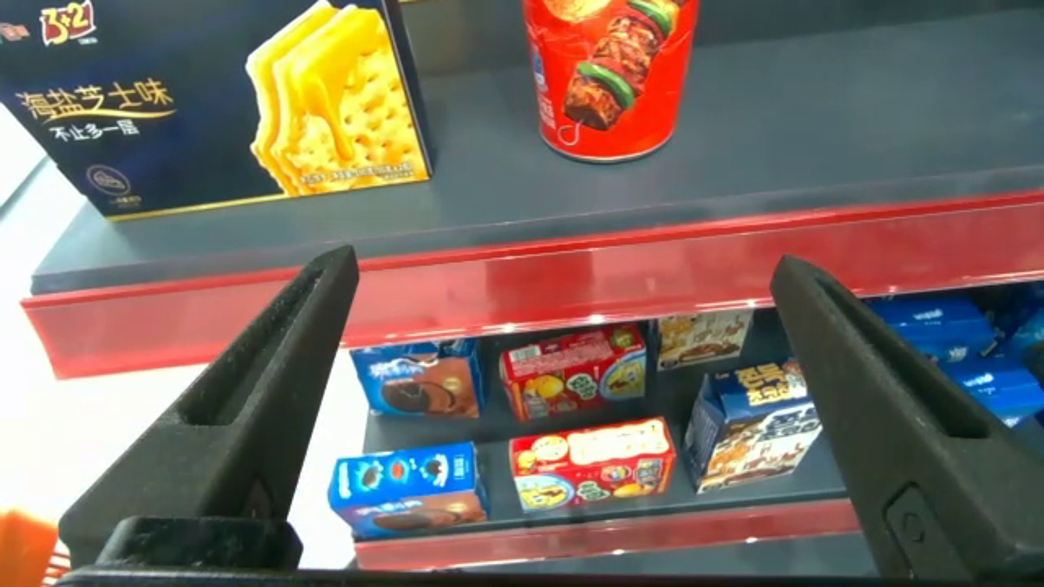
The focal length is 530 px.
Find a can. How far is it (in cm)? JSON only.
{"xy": [610, 46], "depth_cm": 20.4}
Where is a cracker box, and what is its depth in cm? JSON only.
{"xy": [578, 467], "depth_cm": 47.1}
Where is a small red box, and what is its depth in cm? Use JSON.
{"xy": [578, 372], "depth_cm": 53.2}
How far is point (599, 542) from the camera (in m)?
0.520
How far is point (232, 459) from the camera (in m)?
0.073
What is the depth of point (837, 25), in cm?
31.2
